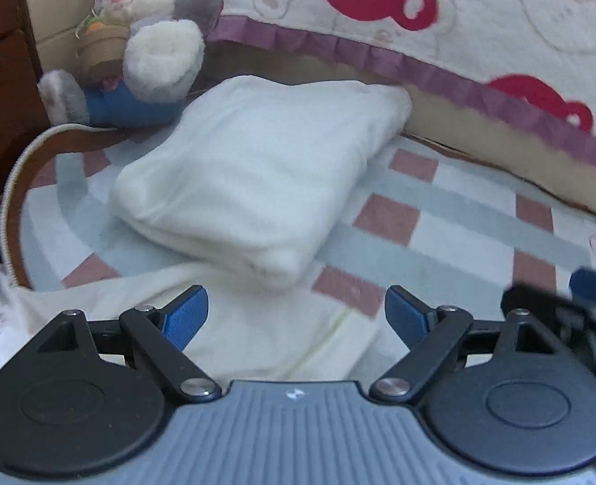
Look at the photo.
Distance of point [22, 305] from the lens? Measure in millimetres. No need to be exact. 254 mm
Distance of the purple frill seen at [428, 77] from the lens? Measure in millimetres. No need to be exact. 444 mm
Distance of the small brown pot seen at [102, 53] from the lens? Measure in millimetres. No need to be exact. 367 mm
